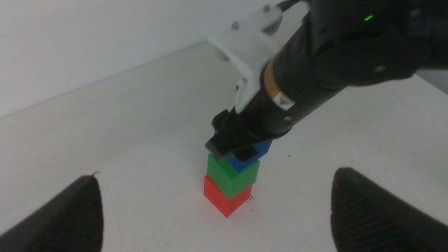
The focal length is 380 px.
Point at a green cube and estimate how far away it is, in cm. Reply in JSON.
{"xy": [231, 181], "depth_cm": 48.2}
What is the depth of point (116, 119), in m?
0.678
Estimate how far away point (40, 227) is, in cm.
8.5
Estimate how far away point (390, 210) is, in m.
0.088
